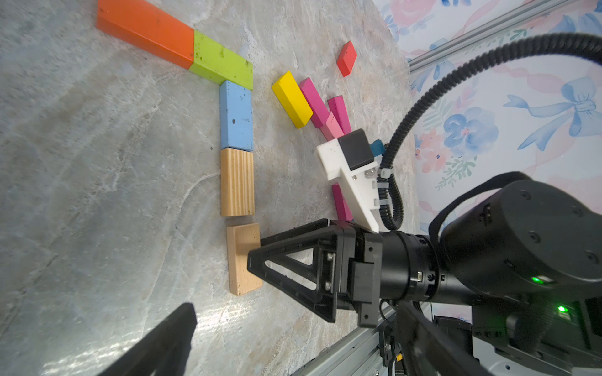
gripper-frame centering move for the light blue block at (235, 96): Left: 0.058 m, up: 0.073 m
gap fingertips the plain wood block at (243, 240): 0.110 m
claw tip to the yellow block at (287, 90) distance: 0.225 m
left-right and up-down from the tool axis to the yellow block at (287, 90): Left: 0.011 m, up: 0.075 m
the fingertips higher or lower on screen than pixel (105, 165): Lower
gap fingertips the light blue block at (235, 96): 0.180 m
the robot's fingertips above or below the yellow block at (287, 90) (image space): Below
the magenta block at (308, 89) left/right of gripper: Right
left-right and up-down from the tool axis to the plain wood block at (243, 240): Left: 0.049 m, down: 0.037 m
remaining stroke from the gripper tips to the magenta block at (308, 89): 0.246 m
